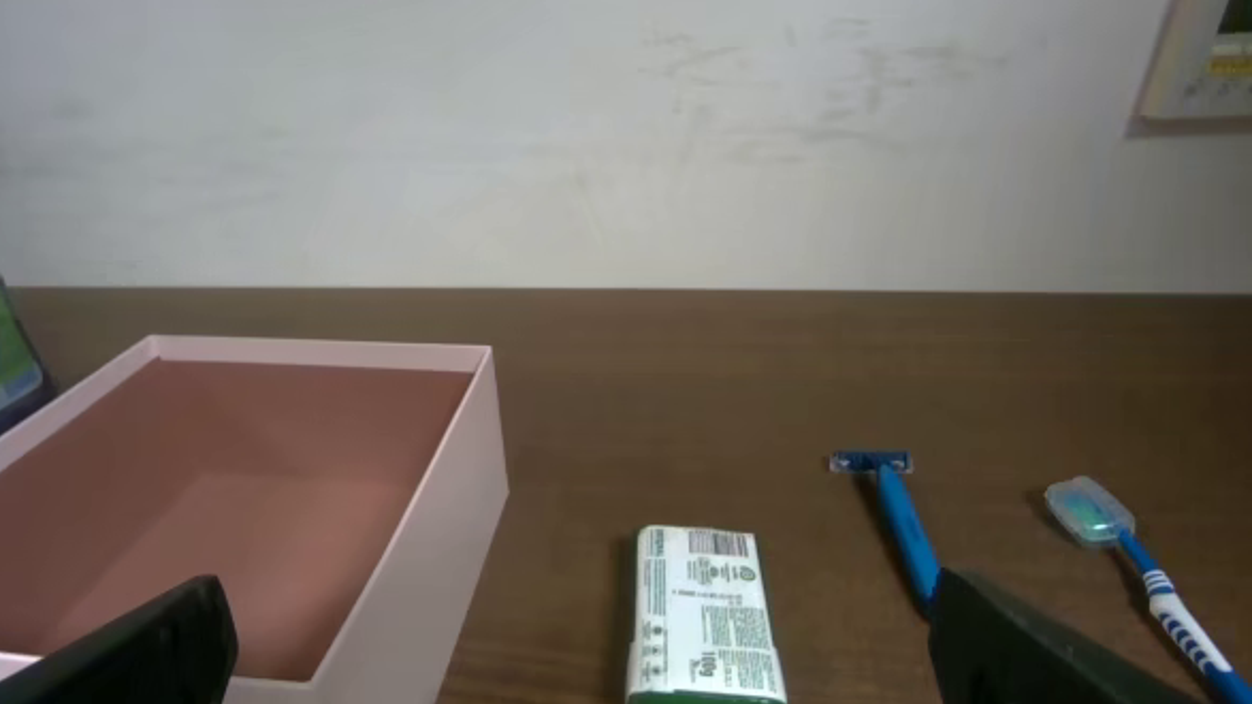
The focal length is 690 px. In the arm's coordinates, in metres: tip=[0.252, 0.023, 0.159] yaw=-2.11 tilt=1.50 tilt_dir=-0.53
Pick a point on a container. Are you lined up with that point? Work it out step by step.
Container: at (421, 600)
Going straight down, the gripper lands: below the image
Gap right in the image ≈ -0.058 m
Gap up in the image ≈ 0.113 m
Image right, in the arm's axes = (cos(yaw), sin(yaw)) = (cos(-2.11), sin(-2.11)) = (-0.513, -0.858)
Image up, in the arm's axes = (-sin(yaw), cos(yaw)) = (0.858, -0.513)
Move = gap right × image right + gap up × image up = -0.058 × (-0.513, -0.858) + 0.113 × (0.858, -0.513) = (0.127, -0.008) m
New position = tip + move = (0.252, 0.023) + (0.127, -0.008) = (0.379, 0.015) m
Length of the move = √(0.127² + (-0.008)²) = 0.127 m
Lined up (within 0.02 m)? 0.127 ≥ 0.02, so no
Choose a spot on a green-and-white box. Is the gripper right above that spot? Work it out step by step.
Green-and-white box: at (704, 630)
Going straight down, the gripper lands: below the image
Gap right in the image ≈ 0.046 m
Gap up in the image ≈ 0.116 m
Image right, in the arm's axes = (cos(yaw), sin(yaw)) = (cos(-2.11), sin(-2.11)) = (-0.513, -0.858)
Image up, in the arm's axes = (-sin(yaw), cos(yaw)) = (0.858, -0.513)
Move = gap right × image right + gap up × image up = 0.046 × (-0.513, -0.858) + 0.116 × (0.858, -0.513) = (0.076, -0.099) m
New position = tip + move = (0.252, 0.023) + (0.076, -0.099) = (0.328, -0.076) m
Length of the move = √(0.076² + (-0.099)²) = 0.125 m
Lined up (within 0.02 m)? 0.125 ≥ 0.02, so no
